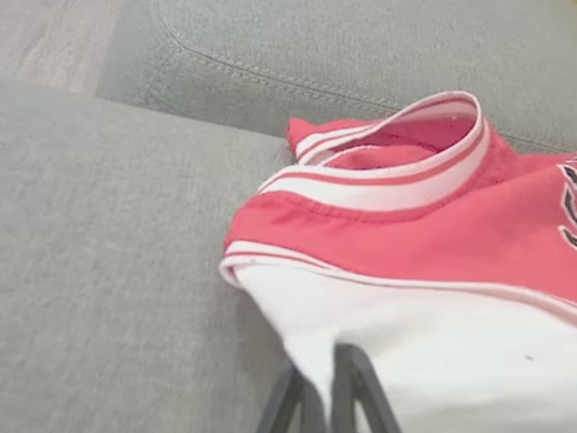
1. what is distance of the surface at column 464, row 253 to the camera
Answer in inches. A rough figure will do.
Looks like 8 inches.
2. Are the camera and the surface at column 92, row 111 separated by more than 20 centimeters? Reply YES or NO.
YES.
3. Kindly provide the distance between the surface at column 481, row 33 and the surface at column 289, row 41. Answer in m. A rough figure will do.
Roughly 0.20 meters in a straight line.
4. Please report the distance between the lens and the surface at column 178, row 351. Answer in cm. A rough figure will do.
The camera is 18 centimeters from the surface at column 178, row 351.
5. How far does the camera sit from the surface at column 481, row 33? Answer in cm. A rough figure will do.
Its depth is about 57 centimeters.
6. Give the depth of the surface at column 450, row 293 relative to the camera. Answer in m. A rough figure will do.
That's 0.17 meters.
